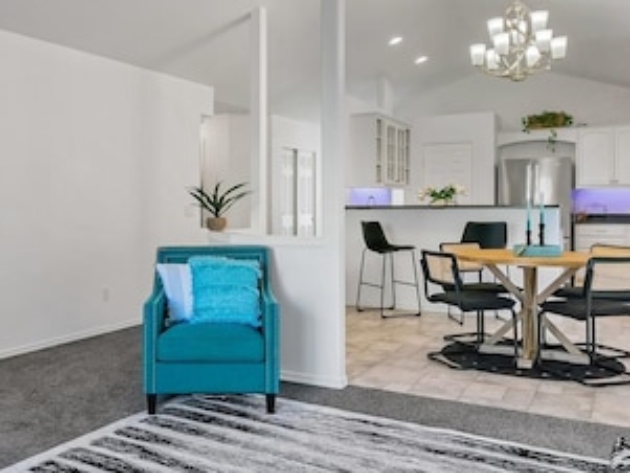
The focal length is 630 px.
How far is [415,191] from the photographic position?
1033cm

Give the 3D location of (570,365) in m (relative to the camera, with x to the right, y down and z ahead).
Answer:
(1.79, 0.91, 4.96)

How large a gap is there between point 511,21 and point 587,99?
17.7 feet

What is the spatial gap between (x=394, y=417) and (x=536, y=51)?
3.16 metres

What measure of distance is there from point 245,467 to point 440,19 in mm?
6049

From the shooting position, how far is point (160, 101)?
20.6 ft

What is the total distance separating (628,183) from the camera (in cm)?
942

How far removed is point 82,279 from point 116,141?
135 cm

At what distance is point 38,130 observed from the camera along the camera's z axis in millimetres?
4899

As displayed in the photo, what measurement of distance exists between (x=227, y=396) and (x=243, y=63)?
4035 millimetres

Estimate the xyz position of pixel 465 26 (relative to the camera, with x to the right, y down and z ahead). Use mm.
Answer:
(1749, -2531, 7750)

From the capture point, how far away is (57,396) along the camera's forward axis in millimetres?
3781

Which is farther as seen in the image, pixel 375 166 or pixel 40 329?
pixel 375 166

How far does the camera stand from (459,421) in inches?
142

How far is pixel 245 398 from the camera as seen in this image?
383cm

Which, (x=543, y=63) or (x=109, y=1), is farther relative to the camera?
(x=543, y=63)

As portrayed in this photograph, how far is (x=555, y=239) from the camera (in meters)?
6.02

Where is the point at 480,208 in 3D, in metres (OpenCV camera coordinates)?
(1.61, -0.31, 6.69)

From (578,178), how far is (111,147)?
694 centimetres

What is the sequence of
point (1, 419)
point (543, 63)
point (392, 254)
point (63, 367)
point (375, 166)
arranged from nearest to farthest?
1. point (1, 419)
2. point (63, 367)
3. point (543, 63)
4. point (392, 254)
5. point (375, 166)

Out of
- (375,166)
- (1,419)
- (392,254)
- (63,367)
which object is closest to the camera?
(1,419)

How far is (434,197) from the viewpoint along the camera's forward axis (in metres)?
7.62
